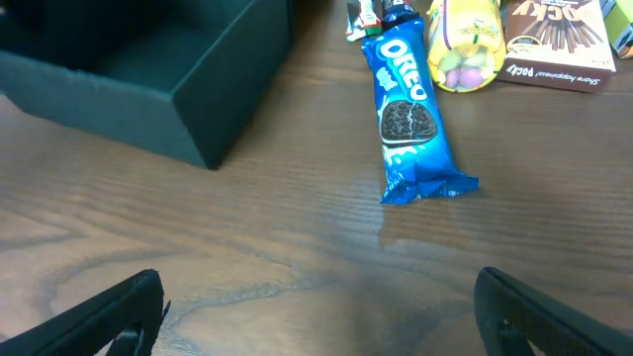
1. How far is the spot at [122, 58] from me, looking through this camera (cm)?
About 35.8 cm
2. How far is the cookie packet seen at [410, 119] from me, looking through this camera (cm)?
About 21.0 cm
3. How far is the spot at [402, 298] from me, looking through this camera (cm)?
About 18.7 cm
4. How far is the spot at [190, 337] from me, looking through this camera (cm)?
About 19.0 cm
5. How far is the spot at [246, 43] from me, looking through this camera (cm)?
About 24.5 cm
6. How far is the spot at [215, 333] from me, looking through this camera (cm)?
About 18.9 cm
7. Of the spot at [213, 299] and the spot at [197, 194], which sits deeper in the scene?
The spot at [197, 194]
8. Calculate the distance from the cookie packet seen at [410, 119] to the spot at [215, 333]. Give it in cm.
About 18.0 cm
